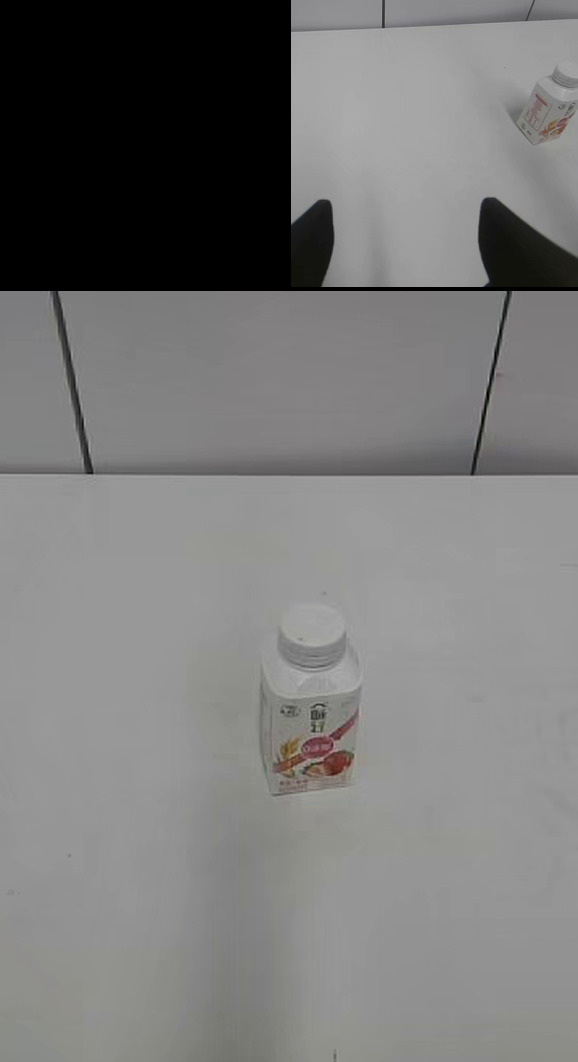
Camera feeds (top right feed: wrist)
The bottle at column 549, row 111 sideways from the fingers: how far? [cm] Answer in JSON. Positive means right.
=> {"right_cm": 21.4}
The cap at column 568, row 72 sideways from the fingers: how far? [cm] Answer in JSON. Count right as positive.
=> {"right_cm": 23.0}
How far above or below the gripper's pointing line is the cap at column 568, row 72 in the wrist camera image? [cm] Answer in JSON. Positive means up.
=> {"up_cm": 0.8}
